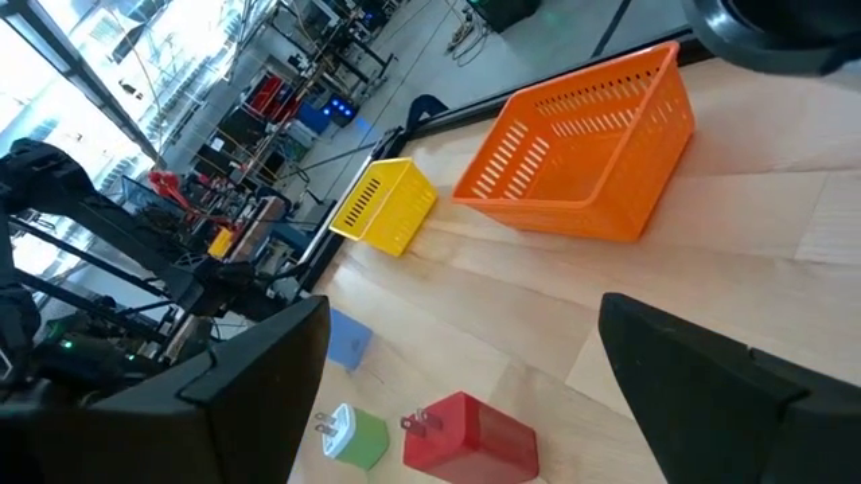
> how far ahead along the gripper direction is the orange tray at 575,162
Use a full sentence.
The fingertips would draw even with the orange tray at 575,162 after a forward move of 9.7 in.
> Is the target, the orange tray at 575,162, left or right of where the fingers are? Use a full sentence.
In this image, the orange tray at 575,162 sits on the gripper's right.
